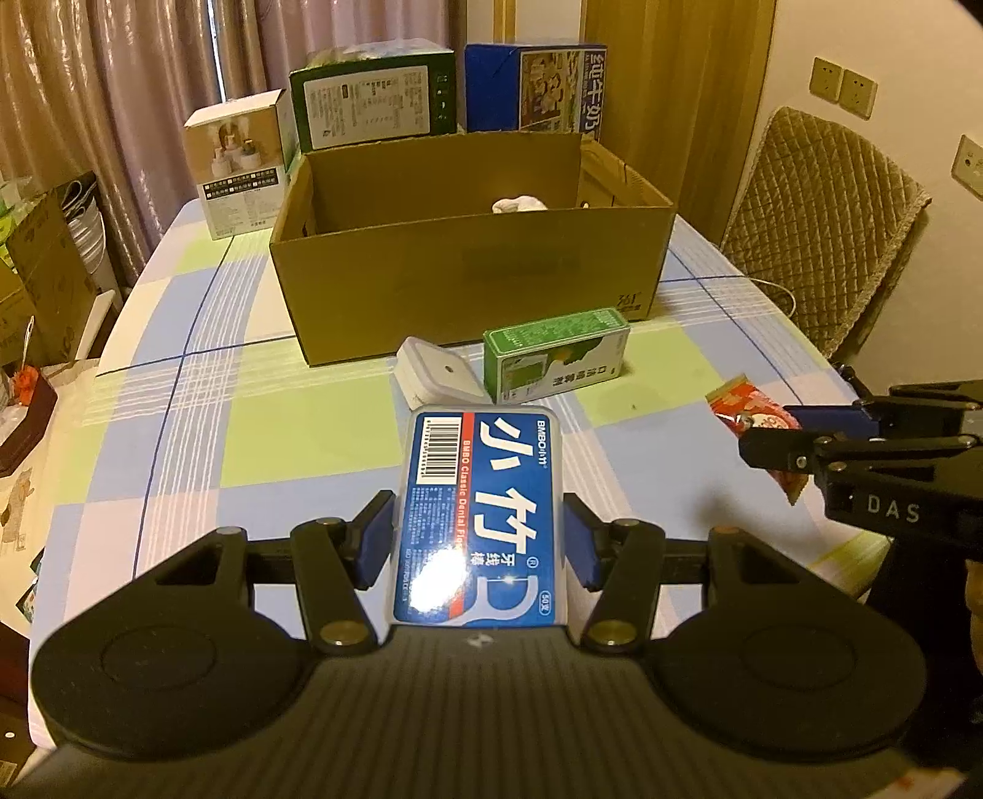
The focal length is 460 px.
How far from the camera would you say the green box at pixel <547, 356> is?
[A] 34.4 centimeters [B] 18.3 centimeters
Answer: A
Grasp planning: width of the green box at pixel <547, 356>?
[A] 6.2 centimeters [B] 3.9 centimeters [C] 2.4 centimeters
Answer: A
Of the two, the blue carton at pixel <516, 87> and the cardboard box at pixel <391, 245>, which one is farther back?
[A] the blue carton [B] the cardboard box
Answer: A
